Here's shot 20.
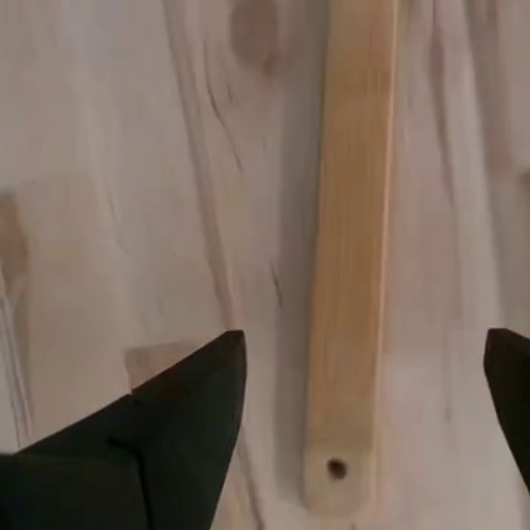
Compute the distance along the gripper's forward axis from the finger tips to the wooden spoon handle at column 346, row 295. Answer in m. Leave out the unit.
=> 0.050
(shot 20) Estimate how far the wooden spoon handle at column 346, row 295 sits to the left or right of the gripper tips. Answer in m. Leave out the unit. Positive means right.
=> -0.005
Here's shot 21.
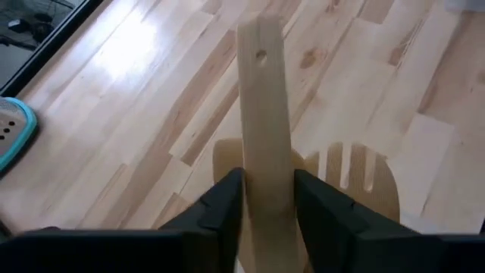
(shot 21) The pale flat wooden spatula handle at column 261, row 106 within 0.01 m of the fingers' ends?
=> no
